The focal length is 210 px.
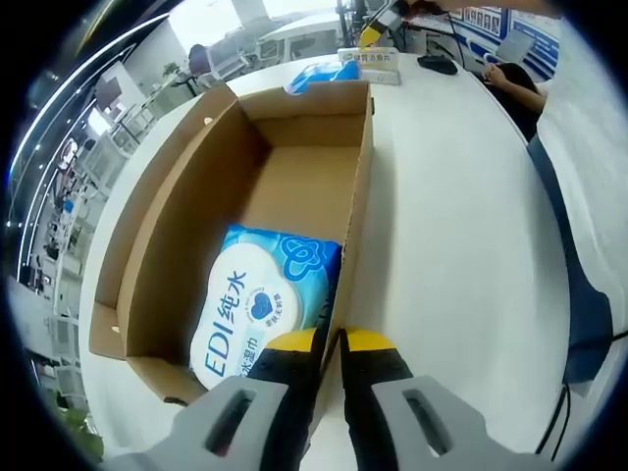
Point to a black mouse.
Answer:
(437, 63)

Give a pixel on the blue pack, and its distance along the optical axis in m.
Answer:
(324, 74), 0.229 m

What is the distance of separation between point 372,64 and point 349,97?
24.7 cm

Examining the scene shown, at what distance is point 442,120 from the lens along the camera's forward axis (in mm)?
237

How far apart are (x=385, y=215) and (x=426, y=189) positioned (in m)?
0.056

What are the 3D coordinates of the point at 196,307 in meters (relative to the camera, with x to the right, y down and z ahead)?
(-0.132, 0.071, 0.173)

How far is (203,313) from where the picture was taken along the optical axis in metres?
0.123

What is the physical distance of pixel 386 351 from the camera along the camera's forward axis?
0.075 metres

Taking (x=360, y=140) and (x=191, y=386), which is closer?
(x=191, y=386)

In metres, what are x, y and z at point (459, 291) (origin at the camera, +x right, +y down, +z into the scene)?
(0.117, 0.048, 0.150)

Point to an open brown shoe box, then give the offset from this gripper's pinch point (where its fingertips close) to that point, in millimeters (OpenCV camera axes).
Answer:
[294,167], offset (-35, -135, 115)

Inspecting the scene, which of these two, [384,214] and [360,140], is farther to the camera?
[360,140]

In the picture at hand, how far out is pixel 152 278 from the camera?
126 millimetres

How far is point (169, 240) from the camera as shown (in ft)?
0.468

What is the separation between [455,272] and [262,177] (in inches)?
9.42

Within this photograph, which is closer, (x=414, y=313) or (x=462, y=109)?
(x=414, y=313)

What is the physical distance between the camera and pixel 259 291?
120mm

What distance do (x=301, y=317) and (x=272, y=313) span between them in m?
0.018

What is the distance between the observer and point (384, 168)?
0.712 feet

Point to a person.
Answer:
[515,83]

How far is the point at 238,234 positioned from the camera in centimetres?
15.3

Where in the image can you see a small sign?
[369,57]
